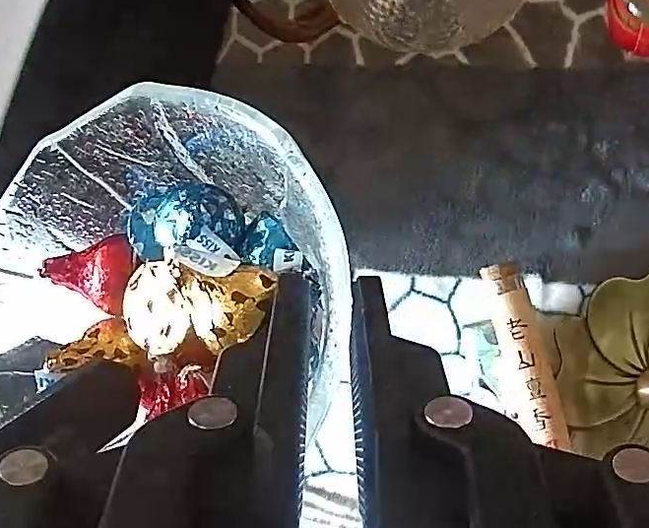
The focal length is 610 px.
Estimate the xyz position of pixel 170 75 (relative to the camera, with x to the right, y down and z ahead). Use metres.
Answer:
(-0.068, -0.081, 0.252)

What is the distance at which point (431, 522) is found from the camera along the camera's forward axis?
0.073 meters

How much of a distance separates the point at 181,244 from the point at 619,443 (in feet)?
0.571

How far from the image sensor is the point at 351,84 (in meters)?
0.264

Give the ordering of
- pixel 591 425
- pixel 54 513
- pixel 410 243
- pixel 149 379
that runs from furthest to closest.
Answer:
pixel 410 243 > pixel 591 425 > pixel 149 379 > pixel 54 513

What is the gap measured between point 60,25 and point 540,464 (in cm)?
19.3

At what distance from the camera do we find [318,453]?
0.239 m

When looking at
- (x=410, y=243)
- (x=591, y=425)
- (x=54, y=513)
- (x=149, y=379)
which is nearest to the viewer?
(x=54, y=513)

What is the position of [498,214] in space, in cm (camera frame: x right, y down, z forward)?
(6.9, -1.8, 23.4)

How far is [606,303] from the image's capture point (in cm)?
21.4

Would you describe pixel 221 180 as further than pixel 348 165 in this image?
No

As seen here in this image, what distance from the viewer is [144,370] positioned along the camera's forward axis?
137 millimetres

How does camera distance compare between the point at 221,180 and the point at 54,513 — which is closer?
the point at 54,513

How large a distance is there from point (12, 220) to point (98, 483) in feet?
0.280

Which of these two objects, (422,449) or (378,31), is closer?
(422,449)

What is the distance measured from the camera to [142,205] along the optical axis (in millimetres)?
141

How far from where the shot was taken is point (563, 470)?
7.8cm

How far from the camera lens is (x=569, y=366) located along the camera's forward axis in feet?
0.698

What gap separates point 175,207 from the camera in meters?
0.134

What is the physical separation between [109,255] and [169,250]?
2.4 centimetres

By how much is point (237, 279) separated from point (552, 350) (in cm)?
14.0

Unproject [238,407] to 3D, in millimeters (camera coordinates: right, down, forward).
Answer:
(-12, 21, 85)

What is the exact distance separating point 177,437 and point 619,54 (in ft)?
0.776
